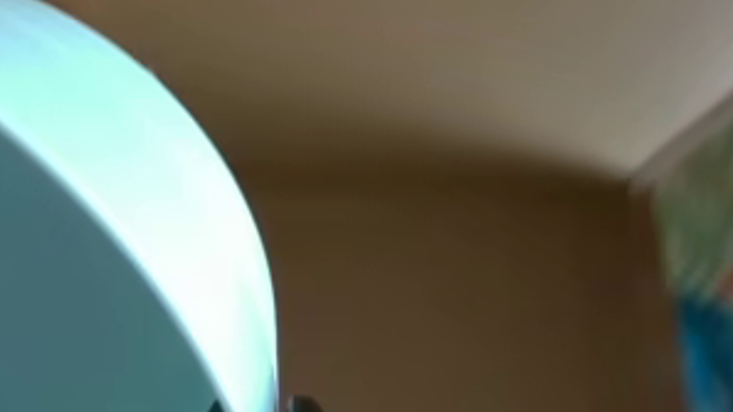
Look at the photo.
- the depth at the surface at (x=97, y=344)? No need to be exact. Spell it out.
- one hundred thirty-five millimetres
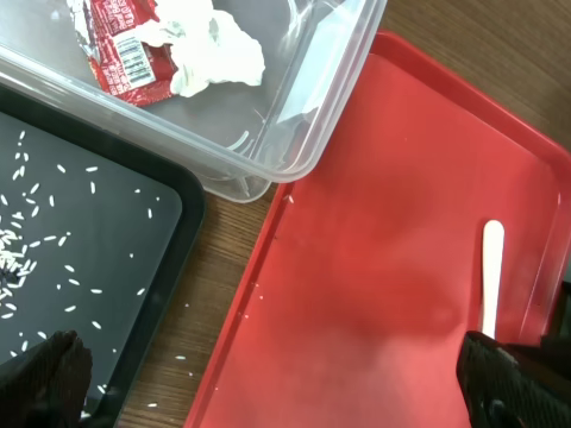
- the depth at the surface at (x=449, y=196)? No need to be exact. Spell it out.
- three hundred forty-seven millimetres
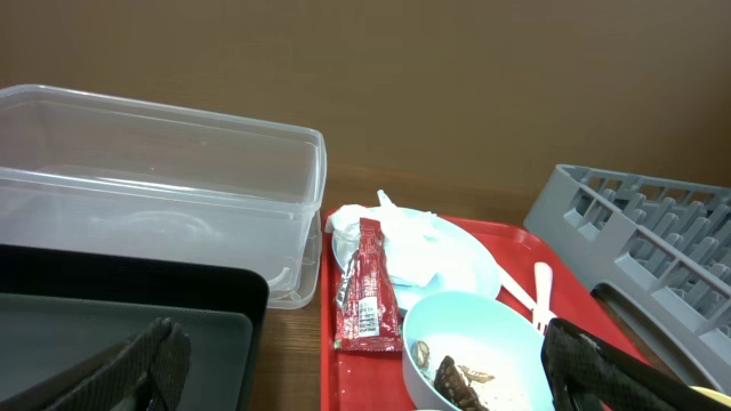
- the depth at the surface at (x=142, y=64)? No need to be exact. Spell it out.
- five hundred fourteen millimetres
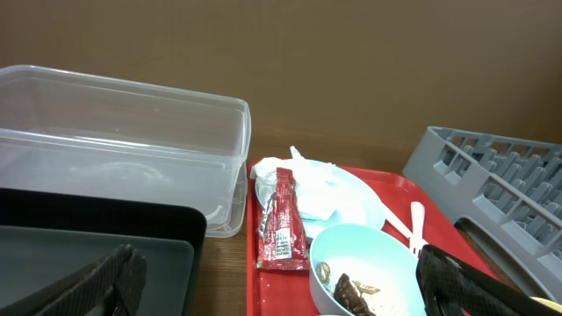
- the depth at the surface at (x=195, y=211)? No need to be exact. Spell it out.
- two hundred ninety-one millimetres
